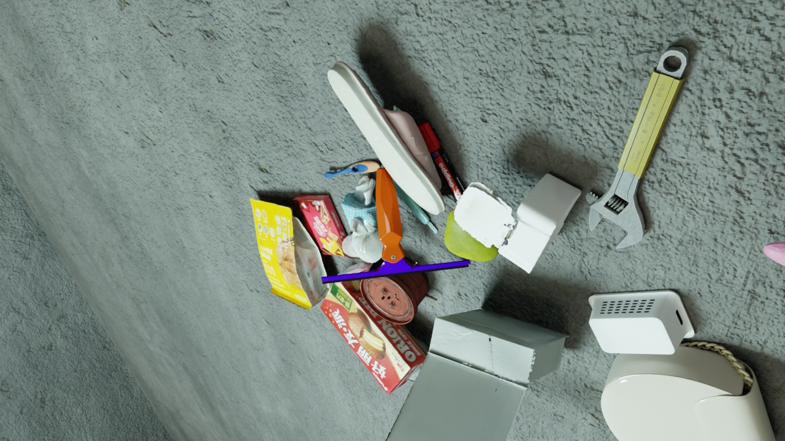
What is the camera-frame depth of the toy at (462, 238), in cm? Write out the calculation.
Opposite edges: (446, 217), (494, 258)
True size parallel to the image plane ≈ 9.7 cm
Size in the image = √((494 - 446)² + (258 - 217)²) = 63 px
Focal length ≈ 560 px
Depth = focal length × true size / size in the image = 560 × 9.7 / 63 = 86.2 cm
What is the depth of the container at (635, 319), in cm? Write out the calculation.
Opposite edges: (589, 324), (691, 321)
True size parallel to the image plane ≈ 14.3 cm
Size in the image = √((691 - 589)² + (324 - 321)²) = 102 px
Depth = focal length × true size / size in the image = 560 × 14.3 / 102 = 78.5 cm
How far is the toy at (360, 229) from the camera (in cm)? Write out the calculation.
Opposite edges: (362, 176), (365, 271)
True size parallel to the image plane ≈ 17.0 cm
Size in the image = √((365 - 362)² + (271 - 176)²) = 95 px
Depth = focal length × true size / size in the image = 560 × 17.0 / 95 = 100.2 cm
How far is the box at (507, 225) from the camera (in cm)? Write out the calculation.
Opposite edges: (470, 183), (555, 236)
True size parallel to the image plane ≈ 13.6 cm
Size in the image = √((555 - 470)² + (236 - 183)²) = 100 px
Depth = focal length × true size / size in the image = 560 × 13.6 / 100 = 76.2 cm
